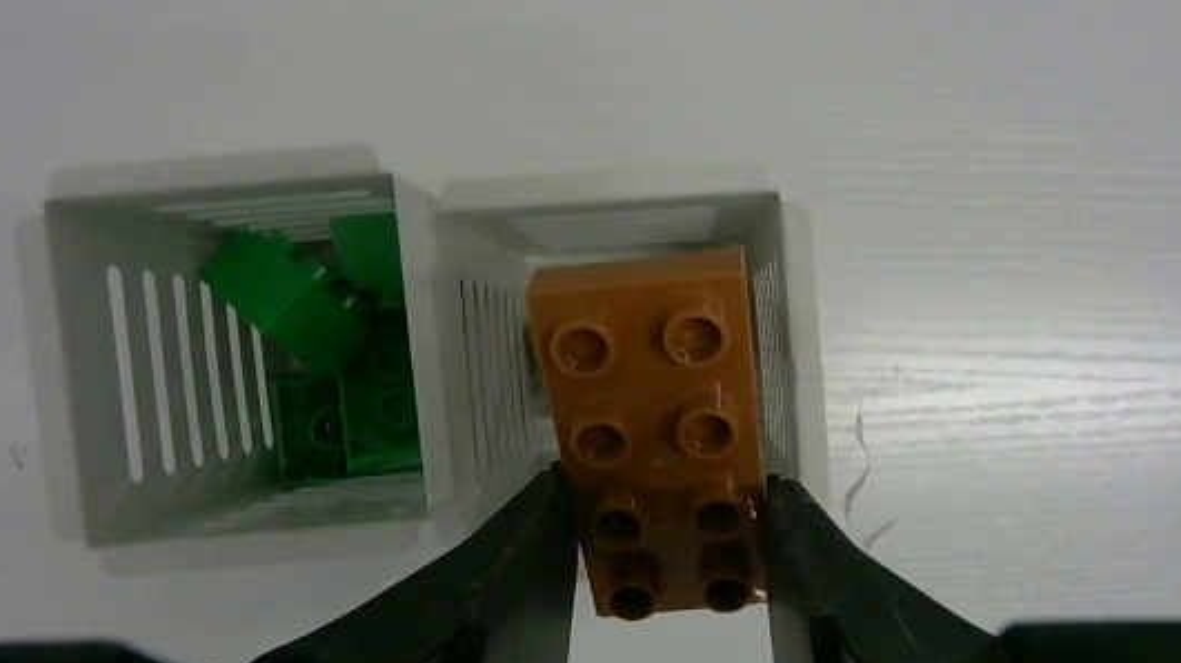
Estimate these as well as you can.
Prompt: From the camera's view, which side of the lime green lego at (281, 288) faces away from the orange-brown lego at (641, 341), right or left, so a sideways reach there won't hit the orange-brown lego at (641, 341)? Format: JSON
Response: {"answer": "left"}

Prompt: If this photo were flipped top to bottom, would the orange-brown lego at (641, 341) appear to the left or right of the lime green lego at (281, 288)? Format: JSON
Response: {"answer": "right"}

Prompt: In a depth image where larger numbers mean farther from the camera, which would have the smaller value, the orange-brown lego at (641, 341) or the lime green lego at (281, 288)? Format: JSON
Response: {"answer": "the orange-brown lego"}

